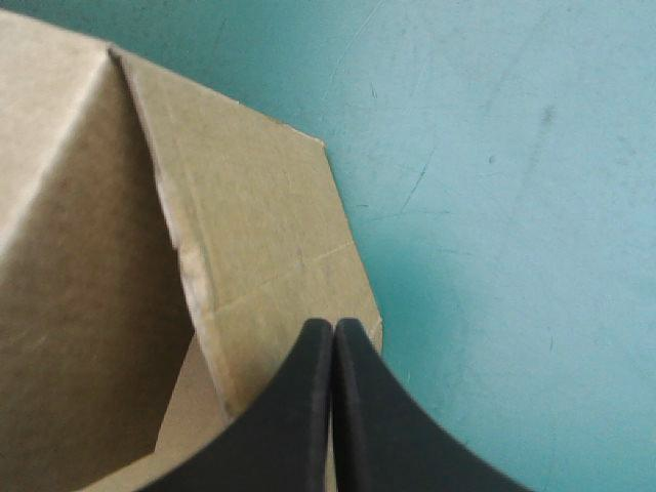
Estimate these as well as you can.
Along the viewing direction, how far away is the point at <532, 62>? approx. 10.8 in
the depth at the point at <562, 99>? approx. 10.7 in
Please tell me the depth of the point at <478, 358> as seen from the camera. approx. 10.8 in
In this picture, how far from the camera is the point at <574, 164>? approx. 10.6 in
